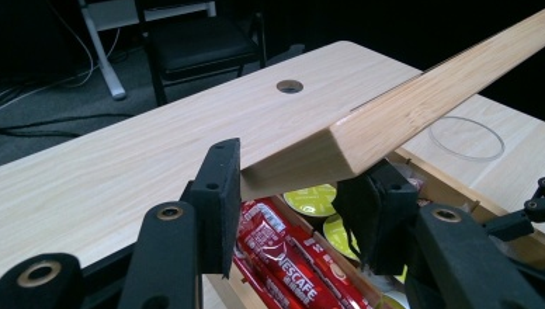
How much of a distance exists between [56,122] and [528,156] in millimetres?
1783

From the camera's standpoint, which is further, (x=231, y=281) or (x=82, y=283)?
(x=231, y=281)

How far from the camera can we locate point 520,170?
40.9 centimetres

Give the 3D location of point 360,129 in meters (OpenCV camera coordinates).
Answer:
(0.020, -0.006, 0.071)

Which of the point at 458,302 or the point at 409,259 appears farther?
the point at 409,259

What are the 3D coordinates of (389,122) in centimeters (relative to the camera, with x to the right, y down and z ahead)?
(2.9, -0.8, 7.5)

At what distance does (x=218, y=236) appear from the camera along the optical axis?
0.08m

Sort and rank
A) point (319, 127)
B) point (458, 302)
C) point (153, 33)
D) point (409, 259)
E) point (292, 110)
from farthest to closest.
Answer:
1. point (153, 33)
2. point (292, 110)
3. point (319, 127)
4. point (409, 259)
5. point (458, 302)

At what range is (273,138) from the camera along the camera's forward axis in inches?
17.89

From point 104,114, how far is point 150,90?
0.30 meters

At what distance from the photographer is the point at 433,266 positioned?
6.2 centimetres

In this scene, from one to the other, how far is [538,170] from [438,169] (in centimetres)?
19.5

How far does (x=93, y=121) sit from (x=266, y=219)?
5.086 ft

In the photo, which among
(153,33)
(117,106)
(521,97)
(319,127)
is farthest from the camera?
(117,106)

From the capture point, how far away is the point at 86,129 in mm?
1448

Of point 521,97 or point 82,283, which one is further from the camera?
point 521,97

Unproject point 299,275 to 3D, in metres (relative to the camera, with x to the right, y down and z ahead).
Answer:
(0.019, 0.086, 0.218)

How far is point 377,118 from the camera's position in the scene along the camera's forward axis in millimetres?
74

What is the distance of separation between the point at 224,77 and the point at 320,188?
163.6cm

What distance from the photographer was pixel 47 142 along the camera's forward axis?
4.492 ft

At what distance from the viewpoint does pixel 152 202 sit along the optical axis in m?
0.36

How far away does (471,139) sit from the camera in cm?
33.8

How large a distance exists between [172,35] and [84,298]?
4.397 feet
